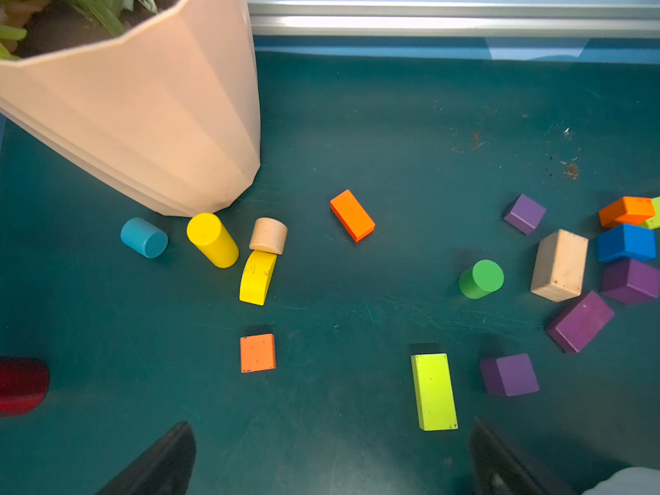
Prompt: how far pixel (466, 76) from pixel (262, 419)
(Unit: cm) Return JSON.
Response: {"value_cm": 45.3}

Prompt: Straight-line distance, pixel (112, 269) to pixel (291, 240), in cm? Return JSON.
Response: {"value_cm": 18.4}

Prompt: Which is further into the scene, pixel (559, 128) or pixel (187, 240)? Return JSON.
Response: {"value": "pixel (559, 128)"}

